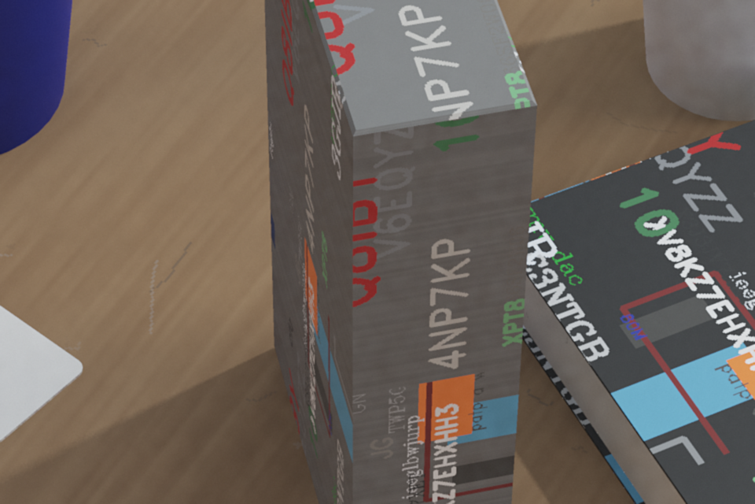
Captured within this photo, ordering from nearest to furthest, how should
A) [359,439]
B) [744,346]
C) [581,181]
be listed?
[359,439]
[744,346]
[581,181]

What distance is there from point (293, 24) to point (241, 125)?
0.610ft

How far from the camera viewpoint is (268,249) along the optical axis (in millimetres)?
834

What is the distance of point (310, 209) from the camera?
70.3 cm

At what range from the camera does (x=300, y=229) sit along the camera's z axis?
72.5cm

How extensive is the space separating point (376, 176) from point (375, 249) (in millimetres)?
22

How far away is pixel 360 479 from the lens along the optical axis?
711mm

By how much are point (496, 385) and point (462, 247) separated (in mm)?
49

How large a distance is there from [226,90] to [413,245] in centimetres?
22.7

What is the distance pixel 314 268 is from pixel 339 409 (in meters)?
0.033

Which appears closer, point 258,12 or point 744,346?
point 744,346

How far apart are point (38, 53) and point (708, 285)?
19.0cm

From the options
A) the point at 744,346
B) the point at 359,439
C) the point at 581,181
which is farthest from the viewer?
the point at 581,181

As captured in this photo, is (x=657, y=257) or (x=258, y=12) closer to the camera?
(x=657, y=257)

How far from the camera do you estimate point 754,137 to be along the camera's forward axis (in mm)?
826

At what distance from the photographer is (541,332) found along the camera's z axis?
2.639 feet

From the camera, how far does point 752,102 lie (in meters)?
0.860

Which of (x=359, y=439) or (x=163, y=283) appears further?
(x=163, y=283)

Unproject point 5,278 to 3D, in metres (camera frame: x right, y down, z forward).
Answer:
(-0.099, 0.007, 0.826)

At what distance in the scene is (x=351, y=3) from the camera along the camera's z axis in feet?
2.135

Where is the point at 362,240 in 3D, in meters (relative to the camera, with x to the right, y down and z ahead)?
(-0.003, -0.002, 0.650)

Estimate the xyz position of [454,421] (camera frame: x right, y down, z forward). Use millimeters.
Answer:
(17, 38, 704)

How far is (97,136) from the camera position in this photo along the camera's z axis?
2.825ft
